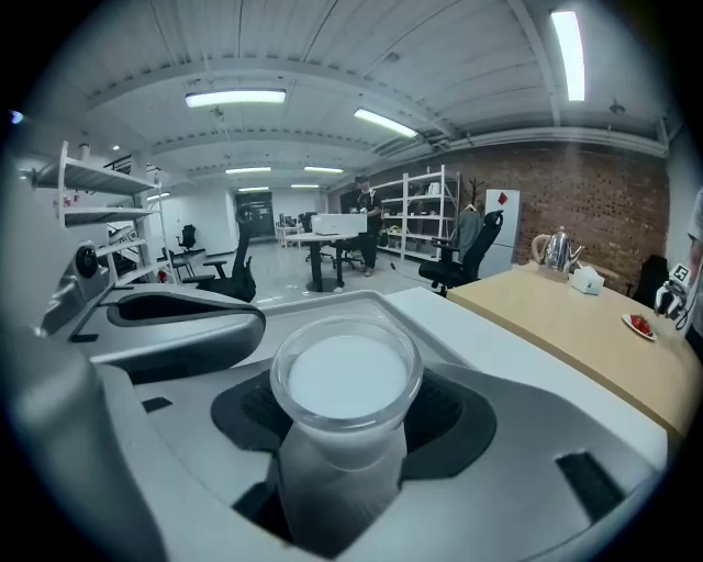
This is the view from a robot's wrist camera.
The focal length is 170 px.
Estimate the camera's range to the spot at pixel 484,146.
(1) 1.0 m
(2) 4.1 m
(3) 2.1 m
3

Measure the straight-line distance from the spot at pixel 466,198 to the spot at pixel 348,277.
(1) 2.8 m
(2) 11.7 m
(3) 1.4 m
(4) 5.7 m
1

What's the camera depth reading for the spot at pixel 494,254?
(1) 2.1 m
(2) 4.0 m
1

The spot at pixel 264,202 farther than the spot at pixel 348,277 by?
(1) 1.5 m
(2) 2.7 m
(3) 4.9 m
2

